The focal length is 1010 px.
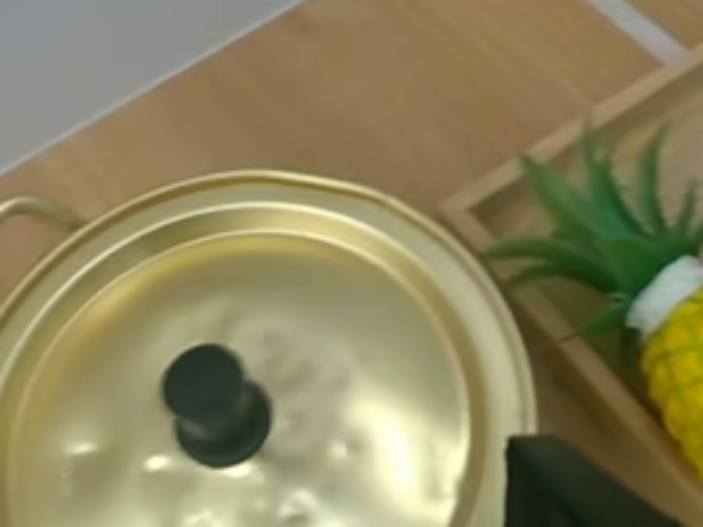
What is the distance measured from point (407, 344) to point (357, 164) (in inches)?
5.56

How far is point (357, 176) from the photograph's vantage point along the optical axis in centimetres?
41.5

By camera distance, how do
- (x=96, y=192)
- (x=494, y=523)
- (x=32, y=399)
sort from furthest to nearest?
(x=96, y=192), (x=32, y=399), (x=494, y=523)

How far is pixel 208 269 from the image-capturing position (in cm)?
31.6

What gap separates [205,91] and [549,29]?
0.155 m

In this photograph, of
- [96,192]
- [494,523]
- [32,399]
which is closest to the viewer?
[494,523]

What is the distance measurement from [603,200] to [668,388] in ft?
0.198

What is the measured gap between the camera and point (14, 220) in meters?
0.429

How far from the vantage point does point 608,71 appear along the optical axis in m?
0.423

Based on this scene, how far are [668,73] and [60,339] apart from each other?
0.245 meters

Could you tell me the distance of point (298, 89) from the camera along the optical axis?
444 mm

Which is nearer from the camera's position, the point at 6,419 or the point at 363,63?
the point at 6,419

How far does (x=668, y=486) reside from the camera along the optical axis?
31.7 centimetres

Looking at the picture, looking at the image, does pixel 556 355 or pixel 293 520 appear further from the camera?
pixel 556 355

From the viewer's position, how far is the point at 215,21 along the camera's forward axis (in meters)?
0.453

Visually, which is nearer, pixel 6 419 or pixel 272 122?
pixel 6 419

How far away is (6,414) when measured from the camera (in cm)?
30.2

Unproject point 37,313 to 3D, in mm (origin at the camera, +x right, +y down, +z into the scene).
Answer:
(-98, 16, 313)

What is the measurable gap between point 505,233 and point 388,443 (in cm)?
12.9

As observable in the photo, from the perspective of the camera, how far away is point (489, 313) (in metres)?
0.292

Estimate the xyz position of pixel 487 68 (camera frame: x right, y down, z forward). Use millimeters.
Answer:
(58, -84, 434)

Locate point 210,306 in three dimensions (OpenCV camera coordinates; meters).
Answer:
(-0.043, 0.013, 0.307)
